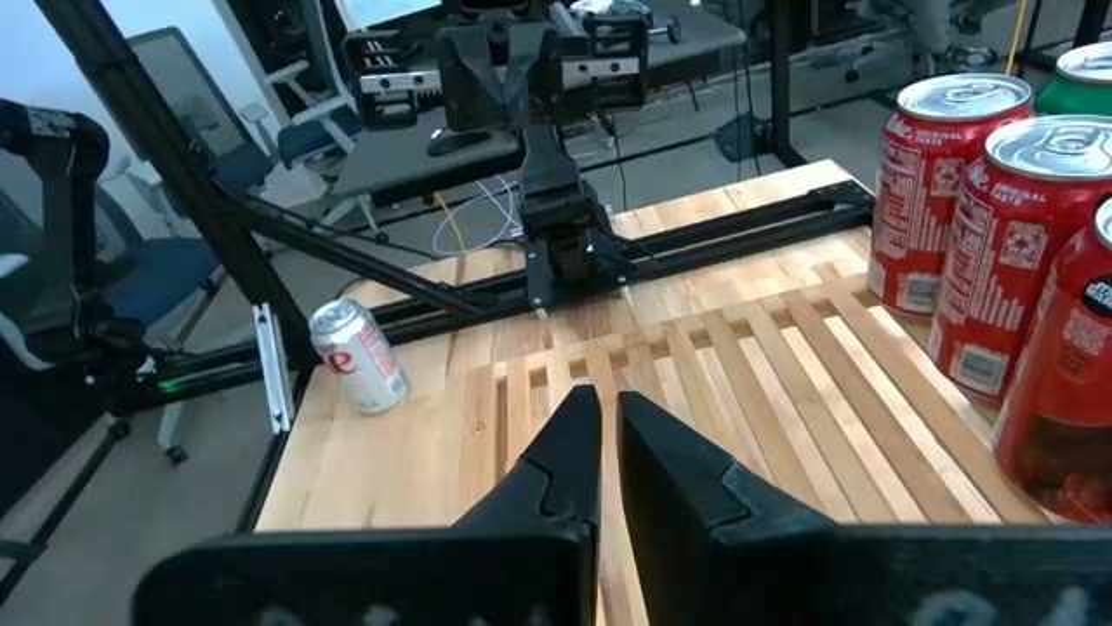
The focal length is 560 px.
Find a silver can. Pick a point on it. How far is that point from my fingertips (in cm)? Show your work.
Where the fingertips would meet: pixel (621, 409), depth ≈ 10.9 cm
Silver can: pixel (350, 339), depth ≈ 57.1 cm
Forward = object depth - fingertip depth = 57.1 - 10.9 = 46.2 cm
Right of the fingertips ≈ -23.2 cm
Down from the fingertips ≈ 0.9 cm
Total distance = sqrt(forward^2 + right^2 + down^2) = sqrt(46.2^2 + (-23.2)^2 + 0.9^2) = 51.7 cm
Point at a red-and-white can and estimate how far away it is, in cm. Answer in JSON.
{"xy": [956, 106], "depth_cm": 26.5}
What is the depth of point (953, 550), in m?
0.04
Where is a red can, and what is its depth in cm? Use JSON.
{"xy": [1052, 442], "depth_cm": 21.3}
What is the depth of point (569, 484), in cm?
6.7
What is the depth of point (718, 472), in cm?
7.1
